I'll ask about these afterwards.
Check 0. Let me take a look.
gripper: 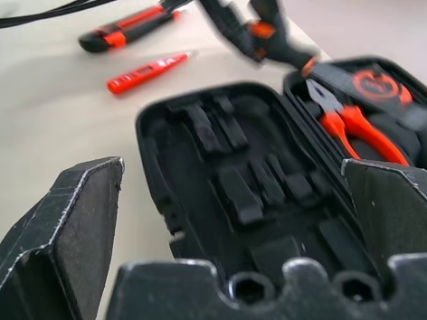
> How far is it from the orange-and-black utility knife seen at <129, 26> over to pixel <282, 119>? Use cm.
23.6 centimeters
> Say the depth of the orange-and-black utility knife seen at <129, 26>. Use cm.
43.8 centimeters
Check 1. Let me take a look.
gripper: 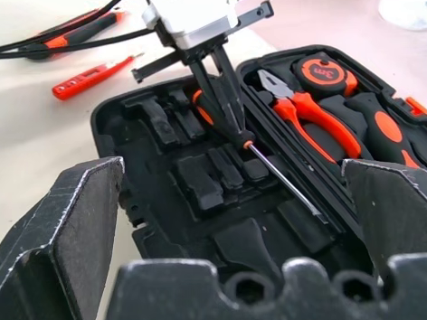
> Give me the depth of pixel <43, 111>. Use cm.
35.5 centimeters
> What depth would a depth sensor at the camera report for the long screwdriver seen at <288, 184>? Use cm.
28.0 centimeters
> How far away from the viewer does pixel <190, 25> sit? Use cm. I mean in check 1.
23.5 centimeters
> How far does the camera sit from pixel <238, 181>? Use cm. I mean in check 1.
28.1 centimeters
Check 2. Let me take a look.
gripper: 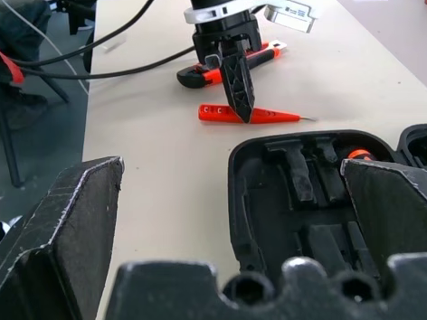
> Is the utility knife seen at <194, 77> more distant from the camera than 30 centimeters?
yes
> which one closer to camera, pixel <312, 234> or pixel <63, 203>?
pixel <63, 203>
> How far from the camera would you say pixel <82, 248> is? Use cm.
6.9 centimeters
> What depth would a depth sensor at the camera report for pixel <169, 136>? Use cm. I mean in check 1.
31.0 centimeters
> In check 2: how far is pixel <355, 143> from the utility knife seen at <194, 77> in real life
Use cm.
19.2 centimeters
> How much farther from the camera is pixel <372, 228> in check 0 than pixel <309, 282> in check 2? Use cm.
3.9 centimeters
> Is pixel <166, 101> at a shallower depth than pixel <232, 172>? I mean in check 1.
no
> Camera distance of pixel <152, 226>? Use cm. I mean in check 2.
28.6 centimeters
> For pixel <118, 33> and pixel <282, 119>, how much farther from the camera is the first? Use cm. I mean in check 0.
9.3 centimeters
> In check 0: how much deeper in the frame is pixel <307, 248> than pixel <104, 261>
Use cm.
17.0 centimeters
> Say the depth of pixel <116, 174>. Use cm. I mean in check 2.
9.8 centimeters
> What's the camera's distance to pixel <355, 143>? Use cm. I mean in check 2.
31.8 centimeters
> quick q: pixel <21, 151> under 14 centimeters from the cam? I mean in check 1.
no
